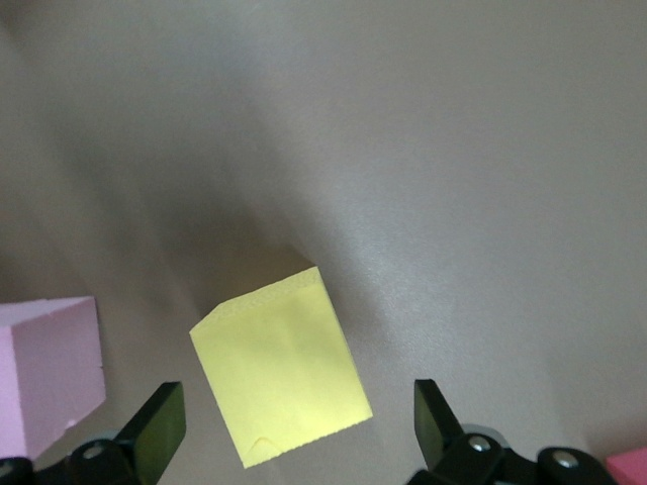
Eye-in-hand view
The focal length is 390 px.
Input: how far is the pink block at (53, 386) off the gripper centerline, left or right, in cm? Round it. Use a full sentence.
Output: The side-to-side move that centers the gripper on the pink block at (53, 386) is 11cm left.
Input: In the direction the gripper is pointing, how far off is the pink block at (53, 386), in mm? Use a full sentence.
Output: The axial distance from the jaws to the pink block at (53, 386) is 14mm.
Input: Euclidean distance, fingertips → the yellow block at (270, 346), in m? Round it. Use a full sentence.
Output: The separation between the fingertips and the yellow block at (270, 346) measures 0.02m.
